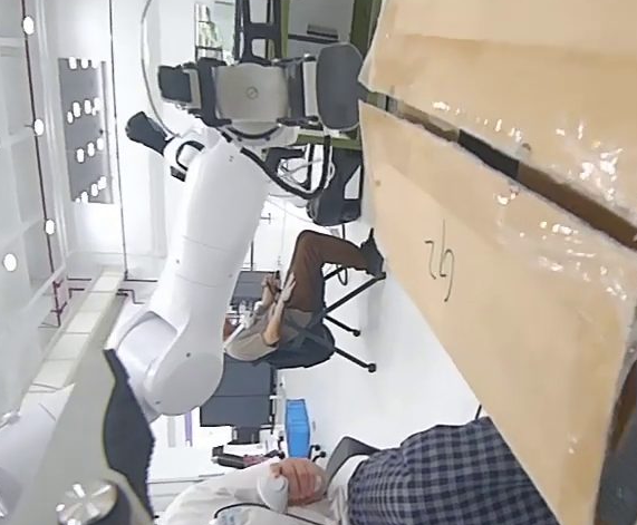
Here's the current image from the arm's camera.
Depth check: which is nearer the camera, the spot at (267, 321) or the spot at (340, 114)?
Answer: spot at (340, 114)
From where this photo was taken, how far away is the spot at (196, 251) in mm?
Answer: 596
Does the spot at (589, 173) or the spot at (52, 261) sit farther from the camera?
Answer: spot at (52, 261)
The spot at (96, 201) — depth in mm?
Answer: 6664
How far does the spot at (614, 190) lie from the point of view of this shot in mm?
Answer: 129
